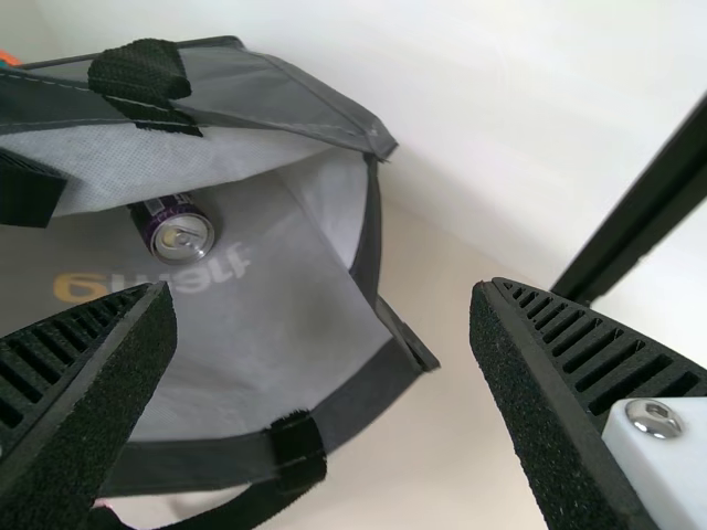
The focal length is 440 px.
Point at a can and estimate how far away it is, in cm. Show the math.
Position in the image: (178, 234)
Edges: (145, 242), (203, 212)
Apparent span = sqrt((203 - 145)**2 + (242 - 212)**2) = 65 px
True span ~ 5.3 cm
Distance = focal length * true span / apparent span = 440 * 5.3 / 65 = 35.9 cm
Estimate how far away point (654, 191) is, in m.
0.308
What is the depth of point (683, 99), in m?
0.263
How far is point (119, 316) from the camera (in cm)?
9.6
